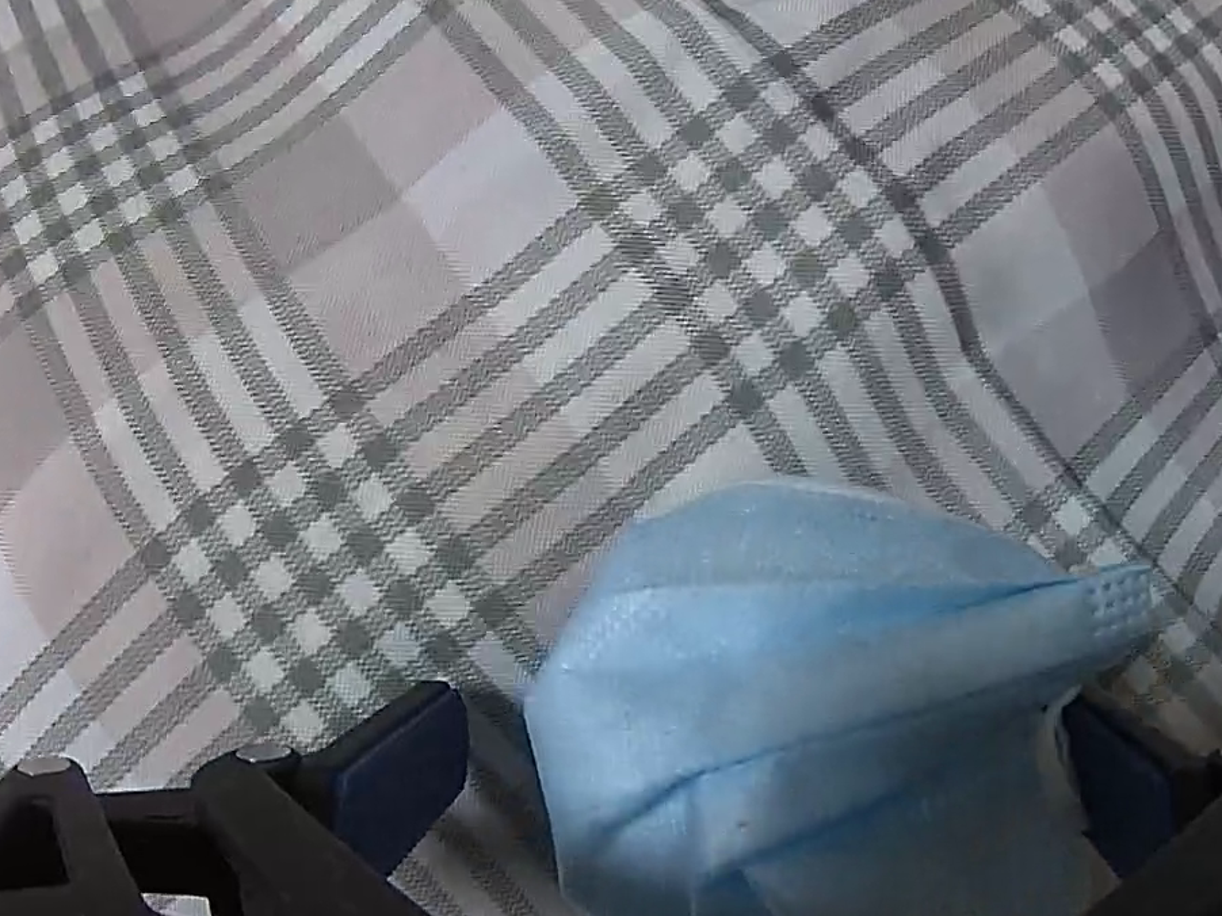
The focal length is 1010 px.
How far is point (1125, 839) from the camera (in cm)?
10.5
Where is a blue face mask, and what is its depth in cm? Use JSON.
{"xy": [793, 729], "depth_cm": 10.7}
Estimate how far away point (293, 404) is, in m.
0.149
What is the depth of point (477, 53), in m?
0.165
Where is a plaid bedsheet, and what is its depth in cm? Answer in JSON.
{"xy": [327, 106], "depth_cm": 16.3}
